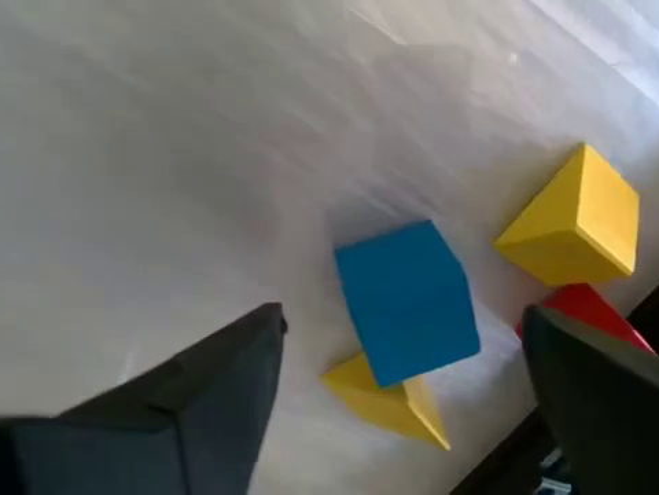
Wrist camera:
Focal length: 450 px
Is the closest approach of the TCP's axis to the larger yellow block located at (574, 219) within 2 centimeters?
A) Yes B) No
B
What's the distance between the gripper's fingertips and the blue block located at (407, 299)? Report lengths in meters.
0.009 meters
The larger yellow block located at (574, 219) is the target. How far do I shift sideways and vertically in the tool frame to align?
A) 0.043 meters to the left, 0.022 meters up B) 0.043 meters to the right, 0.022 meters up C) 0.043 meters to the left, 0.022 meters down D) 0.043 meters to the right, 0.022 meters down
B
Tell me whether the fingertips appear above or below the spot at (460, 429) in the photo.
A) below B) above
B
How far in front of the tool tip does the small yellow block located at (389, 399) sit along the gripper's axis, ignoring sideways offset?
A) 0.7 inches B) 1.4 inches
A
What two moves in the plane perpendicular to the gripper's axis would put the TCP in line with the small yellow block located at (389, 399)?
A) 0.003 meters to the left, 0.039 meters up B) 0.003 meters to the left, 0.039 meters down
B
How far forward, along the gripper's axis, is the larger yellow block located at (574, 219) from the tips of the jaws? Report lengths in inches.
0.5 inches
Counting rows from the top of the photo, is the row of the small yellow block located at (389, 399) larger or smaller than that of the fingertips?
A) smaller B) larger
B
